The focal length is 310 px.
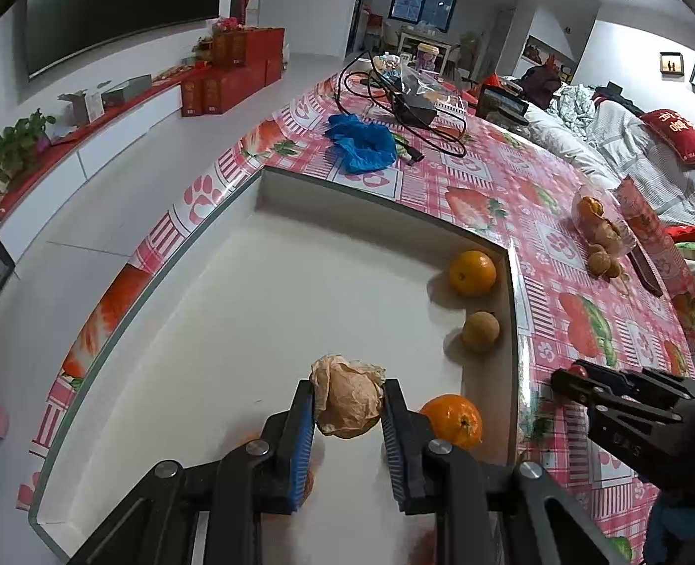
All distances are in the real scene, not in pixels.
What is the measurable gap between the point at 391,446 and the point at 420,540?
8.6 cm

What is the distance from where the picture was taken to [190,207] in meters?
0.202

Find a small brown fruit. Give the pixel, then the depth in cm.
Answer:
(480, 332), 17.6 cm

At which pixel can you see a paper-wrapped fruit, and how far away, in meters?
[348, 401], 0.097 meters

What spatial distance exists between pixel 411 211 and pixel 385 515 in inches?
7.86

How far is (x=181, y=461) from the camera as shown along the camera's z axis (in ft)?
0.379

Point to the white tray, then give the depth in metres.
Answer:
[236, 292], 0.188 metres

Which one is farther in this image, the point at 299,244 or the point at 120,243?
the point at 120,243

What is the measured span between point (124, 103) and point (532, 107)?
9.231ft

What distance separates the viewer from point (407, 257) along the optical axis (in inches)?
9.16

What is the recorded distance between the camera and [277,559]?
0.093 meters

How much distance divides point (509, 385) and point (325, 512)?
0.118 m

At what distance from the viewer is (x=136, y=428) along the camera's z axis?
11.9cm

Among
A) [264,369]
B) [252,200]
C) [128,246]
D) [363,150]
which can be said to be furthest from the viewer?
[128,246]

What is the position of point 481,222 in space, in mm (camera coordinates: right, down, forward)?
(140, -65, 295)

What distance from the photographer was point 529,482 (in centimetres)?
5.0

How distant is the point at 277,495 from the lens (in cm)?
5.6

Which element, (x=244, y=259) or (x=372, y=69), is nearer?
(x=244, y=259)

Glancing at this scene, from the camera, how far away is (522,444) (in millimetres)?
151

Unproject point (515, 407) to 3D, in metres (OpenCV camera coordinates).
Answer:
(0.088, 0.063, 0.132)
